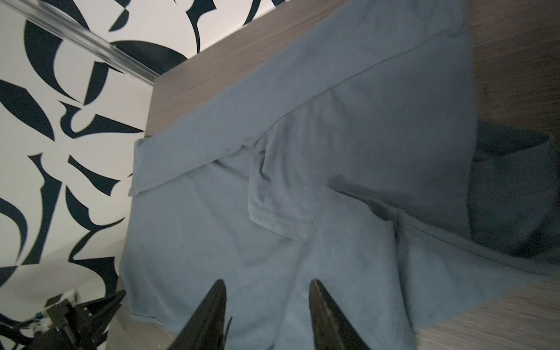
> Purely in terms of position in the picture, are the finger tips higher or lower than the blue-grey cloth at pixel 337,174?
lower
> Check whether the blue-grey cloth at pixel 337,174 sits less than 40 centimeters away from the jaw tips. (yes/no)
yes
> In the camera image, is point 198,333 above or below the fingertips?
below
